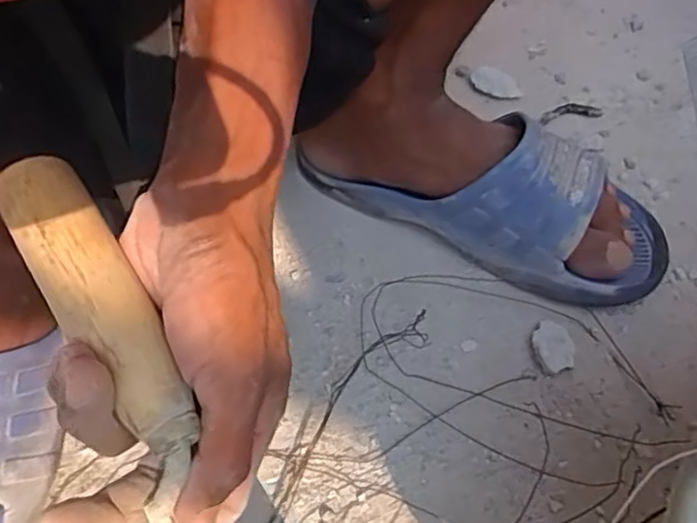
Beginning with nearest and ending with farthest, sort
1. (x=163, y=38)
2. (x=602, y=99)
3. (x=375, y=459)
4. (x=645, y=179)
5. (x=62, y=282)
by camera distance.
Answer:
1. (x=62, y=282)
2. (x=163, y=38)
3. (x=375, y=459)
4. (x=645, y=179)
5. (x=602, y=99)

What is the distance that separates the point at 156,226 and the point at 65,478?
192 millimetres

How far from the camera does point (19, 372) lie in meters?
0.349

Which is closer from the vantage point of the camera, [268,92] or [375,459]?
[268,92]

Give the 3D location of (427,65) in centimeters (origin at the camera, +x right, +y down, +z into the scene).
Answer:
(4.7, -11.3, 39.1)

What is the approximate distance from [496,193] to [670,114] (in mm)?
224

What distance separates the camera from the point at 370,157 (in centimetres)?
42.4

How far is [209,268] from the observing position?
9.28 inches

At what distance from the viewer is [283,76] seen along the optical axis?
27.0 centimetres

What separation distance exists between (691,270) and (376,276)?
0.690 ft

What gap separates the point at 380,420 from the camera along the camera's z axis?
374 millimetres

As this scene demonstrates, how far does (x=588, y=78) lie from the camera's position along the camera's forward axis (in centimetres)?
55.9

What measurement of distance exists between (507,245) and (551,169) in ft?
0.190

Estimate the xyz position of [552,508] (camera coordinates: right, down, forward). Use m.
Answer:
(0.111, 0.134, 0.334)

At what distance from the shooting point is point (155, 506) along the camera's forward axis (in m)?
0.239

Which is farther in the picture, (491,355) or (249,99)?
(491,355)

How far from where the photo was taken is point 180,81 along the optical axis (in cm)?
28.1

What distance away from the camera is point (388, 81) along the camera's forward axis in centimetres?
39.6

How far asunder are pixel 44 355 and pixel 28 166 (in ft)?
0.482

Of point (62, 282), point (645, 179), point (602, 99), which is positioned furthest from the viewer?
point (602, 99)

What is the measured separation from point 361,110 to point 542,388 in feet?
0.664

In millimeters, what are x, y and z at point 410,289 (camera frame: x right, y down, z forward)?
(41, 20, 424)

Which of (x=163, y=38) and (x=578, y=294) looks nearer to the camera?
(x=163, y=38)
